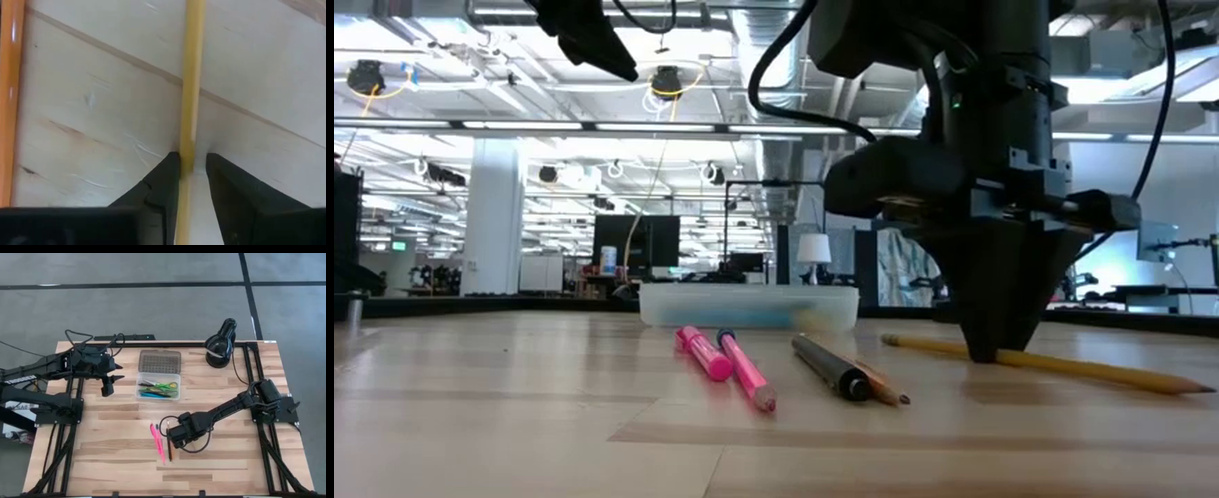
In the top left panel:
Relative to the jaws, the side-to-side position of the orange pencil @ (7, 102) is 0.079 m to the left.
